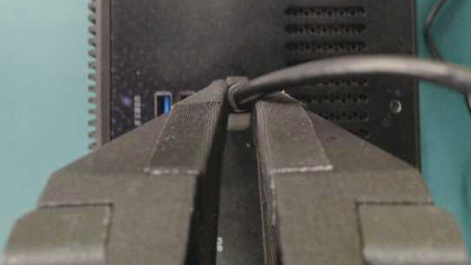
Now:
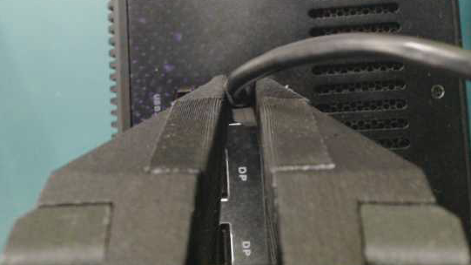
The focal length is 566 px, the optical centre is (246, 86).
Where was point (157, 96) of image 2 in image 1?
[137, 98]
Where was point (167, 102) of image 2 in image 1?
[147, 104]
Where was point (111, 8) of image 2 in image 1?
[92, 9]
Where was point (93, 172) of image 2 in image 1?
on the gripper
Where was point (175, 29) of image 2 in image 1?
[157, 34]
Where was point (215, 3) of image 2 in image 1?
[197, 12]
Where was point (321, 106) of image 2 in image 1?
hidden
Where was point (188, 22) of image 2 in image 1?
[170, 28]
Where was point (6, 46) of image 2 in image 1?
out of view
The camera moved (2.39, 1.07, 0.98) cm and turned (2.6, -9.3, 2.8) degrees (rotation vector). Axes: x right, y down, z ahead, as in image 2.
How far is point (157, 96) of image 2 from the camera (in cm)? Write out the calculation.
Same point in image 1: (137, 98)
Lens distortion: small
With the camera's turn undone = (137, 98) rotated by (-2.6, 9.3, -2.8) degrees = (231, 126)
Disparity in x = 231 - 157 = 74 px
Pixels from centre = 231 - 246 = -15 px
Depth = (focal length * move right - pixels from centre * move ahead) / disparity = (566 * 2.39 - (-15) * 0.98) / 74 = (1352.74 - (-14.7)) / 74 = 1367.44 / 74 = 18.5 cm
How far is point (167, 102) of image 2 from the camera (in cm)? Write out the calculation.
Same point in image 1: (147, 104)
Lens distortion: small
With the camera's turn undone = (147, 104) rotated by (-2.6, 9.3, -2.8) degrees = (241, 132)
Disparity in x = 241 - 167 = 74 px
Pixels from centre = 241 - 246 = -5 px
Depth = (focal length * move right - pixels from centre * move ahead) / disparity = (566 * 2.39 - (-5) * 0.98) / 74 = (1352.74 - (-4.9)) / 74 = 1357.64 / 74 = 18.3 cm
